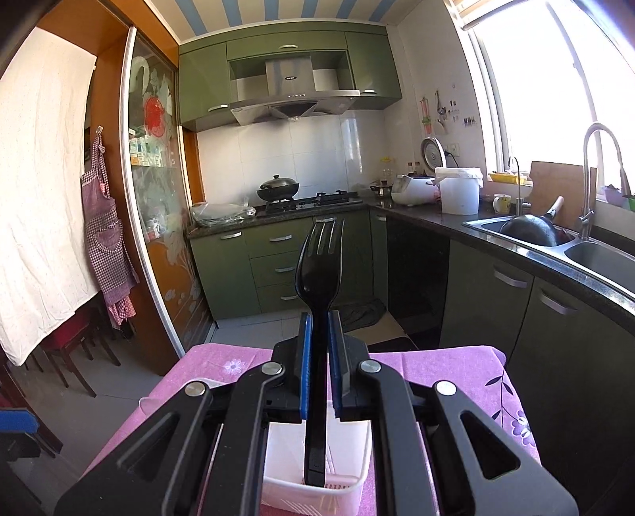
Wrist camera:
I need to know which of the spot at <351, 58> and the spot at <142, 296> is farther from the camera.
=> the spot at <351, 58>
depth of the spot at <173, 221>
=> 1.39 m
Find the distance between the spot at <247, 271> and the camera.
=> 1.70 m
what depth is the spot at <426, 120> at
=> 1.48 m
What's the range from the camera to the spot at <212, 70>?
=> 1.32 m
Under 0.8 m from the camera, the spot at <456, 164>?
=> no
